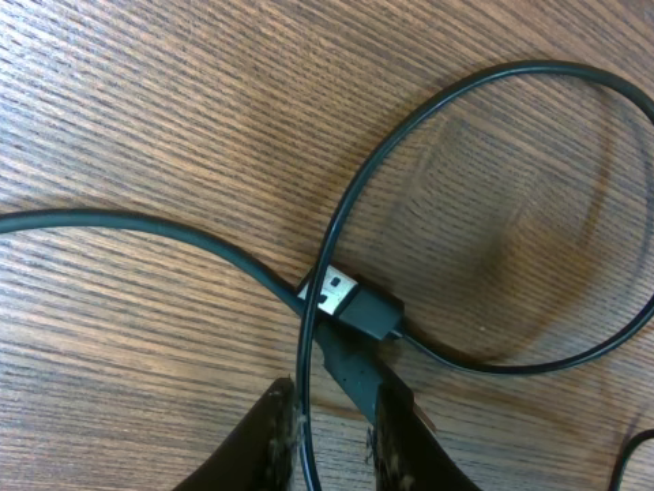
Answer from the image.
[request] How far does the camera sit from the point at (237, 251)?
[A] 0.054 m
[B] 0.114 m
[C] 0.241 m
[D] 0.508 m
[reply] B
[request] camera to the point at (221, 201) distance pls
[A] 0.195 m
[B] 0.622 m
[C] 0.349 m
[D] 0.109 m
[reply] D
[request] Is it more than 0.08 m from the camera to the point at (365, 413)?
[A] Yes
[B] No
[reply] A
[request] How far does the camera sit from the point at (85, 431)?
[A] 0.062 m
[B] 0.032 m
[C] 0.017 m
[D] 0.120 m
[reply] D
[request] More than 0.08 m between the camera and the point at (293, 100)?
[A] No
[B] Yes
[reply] B
